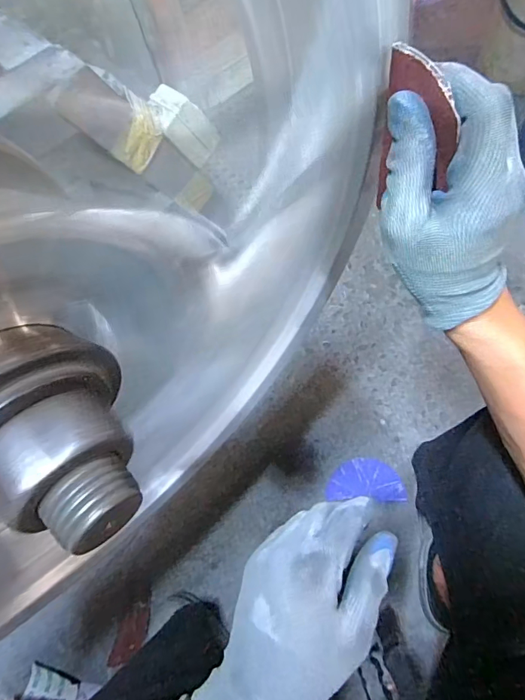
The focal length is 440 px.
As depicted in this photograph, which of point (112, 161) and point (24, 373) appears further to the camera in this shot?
point (112, 161)

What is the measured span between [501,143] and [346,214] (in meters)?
0.141

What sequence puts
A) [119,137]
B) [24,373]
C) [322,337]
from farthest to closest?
[322,337]
[119,137]
[24,373]

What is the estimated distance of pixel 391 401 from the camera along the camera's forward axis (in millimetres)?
872

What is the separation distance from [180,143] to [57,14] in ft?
2.041

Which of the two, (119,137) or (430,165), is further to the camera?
(119,137)

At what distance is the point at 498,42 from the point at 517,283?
65.0cm

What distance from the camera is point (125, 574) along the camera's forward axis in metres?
0.808

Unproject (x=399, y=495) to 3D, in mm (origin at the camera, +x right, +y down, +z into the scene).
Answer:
(246, 257, 788)

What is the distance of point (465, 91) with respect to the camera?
20.0 centimetres

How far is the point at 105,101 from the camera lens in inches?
16.37

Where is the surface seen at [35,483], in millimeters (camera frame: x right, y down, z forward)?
(-89, 52, 182)

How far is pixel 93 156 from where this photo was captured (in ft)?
1.443

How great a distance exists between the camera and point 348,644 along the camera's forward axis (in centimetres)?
29.0

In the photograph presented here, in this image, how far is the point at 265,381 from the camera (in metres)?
0.450

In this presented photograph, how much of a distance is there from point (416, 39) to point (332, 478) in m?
1.339

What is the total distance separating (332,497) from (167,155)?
24.82 inches

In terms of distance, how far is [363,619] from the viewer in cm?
29.8

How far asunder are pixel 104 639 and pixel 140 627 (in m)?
0.064

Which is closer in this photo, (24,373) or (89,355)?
(24,373)

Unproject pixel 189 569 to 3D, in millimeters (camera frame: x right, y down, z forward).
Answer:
(-124, 375, 792)

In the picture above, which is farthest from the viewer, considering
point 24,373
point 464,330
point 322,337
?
point 322,337

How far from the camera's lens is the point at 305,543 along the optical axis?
0.313 metres
